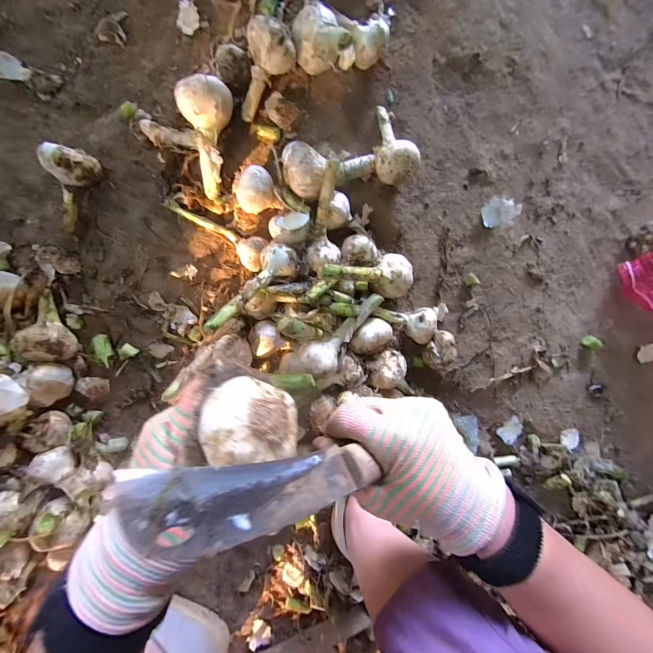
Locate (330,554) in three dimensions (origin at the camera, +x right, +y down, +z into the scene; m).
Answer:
(0.006, 0.330, 0.424)

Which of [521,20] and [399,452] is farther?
[521,20]

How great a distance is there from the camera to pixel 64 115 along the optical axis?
1.279 feet

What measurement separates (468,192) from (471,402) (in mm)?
306

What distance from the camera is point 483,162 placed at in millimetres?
413

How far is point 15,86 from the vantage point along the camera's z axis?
38.0 centimetres

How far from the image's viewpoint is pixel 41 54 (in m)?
0.383

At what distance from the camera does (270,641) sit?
44.6 centimetres

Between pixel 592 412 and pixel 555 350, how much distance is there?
4.81 inches

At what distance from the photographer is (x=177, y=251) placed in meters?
0.409

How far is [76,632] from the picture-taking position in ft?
0.487

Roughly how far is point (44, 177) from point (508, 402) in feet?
2.391

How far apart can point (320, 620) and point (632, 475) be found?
0.533 m

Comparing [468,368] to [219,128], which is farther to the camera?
[468,368]

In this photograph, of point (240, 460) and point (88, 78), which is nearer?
point (240, 460)

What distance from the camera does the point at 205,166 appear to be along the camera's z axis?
0.379m

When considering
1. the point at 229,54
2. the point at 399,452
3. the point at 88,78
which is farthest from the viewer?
the point at 88,78

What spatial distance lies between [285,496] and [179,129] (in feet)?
1.550

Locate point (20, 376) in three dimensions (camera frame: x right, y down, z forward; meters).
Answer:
(-0.374, 0.061, 0.358)

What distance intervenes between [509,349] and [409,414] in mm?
322

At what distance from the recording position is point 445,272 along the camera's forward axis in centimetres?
41.9

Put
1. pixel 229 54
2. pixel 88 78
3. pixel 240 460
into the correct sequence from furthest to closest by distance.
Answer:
1. pixel 88 78
2. pixel 229 54
3. pixel 240 460

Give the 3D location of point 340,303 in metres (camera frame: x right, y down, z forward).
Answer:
(0.018, -0.030, 0.370)
